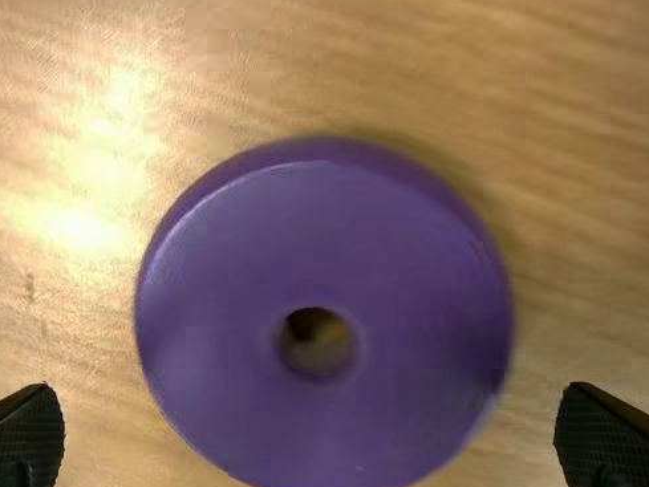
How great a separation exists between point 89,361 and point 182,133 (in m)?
0.064

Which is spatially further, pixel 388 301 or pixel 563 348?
pixel 563 348

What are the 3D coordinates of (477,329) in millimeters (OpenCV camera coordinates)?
(29, 16, 100)

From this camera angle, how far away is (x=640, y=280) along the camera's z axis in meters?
0.113

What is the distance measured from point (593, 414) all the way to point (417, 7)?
80mm

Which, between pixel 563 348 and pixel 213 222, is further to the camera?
pixel 563 348

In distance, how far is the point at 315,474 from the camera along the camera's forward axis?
0.110 metres

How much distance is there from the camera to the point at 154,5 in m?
0.103

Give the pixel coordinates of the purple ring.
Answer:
(222, 354)

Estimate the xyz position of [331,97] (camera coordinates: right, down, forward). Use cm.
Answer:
(0.1, -3.1, 10.7)

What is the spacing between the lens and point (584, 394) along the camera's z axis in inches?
3.44

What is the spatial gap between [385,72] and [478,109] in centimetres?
2.0

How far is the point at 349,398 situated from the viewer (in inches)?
4.13

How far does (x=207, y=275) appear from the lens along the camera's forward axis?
0.099 meters

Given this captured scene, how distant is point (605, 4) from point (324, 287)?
0.251 ft

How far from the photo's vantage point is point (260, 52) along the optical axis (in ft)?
0.344

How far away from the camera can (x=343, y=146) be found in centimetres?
9.9
